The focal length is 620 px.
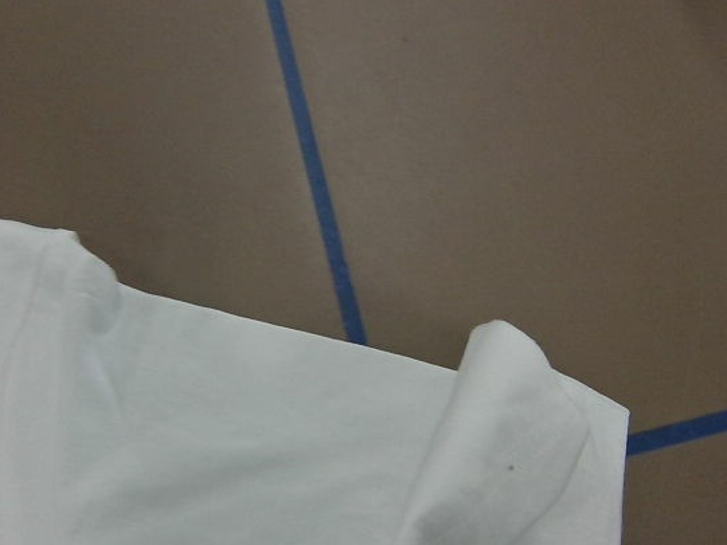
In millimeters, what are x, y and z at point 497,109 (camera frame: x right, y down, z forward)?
(80, -97, 375)

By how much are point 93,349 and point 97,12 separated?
0.22 metres

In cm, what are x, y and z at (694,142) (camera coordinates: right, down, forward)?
(19.2, -7.5, 37.0)

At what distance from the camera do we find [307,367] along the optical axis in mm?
319

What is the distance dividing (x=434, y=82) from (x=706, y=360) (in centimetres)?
21.6

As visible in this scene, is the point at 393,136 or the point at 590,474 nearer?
the point at 590,474

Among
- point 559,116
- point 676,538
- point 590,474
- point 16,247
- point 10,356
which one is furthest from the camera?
point 559,116

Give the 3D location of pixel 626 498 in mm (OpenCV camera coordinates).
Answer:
(126, 109, 300)

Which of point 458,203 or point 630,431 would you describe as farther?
point 458,203

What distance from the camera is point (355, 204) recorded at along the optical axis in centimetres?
35.2

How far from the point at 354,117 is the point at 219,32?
10.4cm

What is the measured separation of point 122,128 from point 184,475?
205 millimetres

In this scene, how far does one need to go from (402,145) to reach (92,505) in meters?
0.25

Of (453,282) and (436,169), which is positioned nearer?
(453,282)

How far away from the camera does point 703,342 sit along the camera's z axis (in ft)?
1.08

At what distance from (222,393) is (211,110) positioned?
170mm

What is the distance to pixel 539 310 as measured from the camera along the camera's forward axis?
0.33m

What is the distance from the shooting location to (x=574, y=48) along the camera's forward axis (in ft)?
1.28

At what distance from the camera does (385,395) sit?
31.4cm

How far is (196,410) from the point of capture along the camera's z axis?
311 mm

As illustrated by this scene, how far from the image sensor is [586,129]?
1.218 feet

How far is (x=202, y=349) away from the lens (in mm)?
322

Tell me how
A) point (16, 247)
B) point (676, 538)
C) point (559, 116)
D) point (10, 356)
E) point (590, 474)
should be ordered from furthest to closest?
point (559, 116) → point (16, 247) → point (10, 356) → point (676, 538) → point (590, 474)
